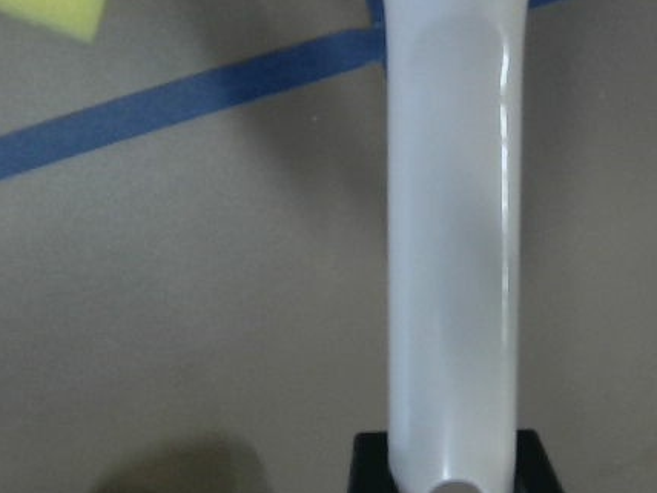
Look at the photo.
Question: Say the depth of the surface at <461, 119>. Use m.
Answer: ~0.121 meters

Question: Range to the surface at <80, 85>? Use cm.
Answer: ~16.9 centimeters

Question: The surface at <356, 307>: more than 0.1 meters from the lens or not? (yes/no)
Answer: yes

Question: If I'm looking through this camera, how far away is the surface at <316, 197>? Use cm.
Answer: ~19.0 centimeters

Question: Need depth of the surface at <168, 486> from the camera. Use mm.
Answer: ~231 millimeters

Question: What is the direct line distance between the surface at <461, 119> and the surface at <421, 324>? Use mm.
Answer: ~38 millimeters

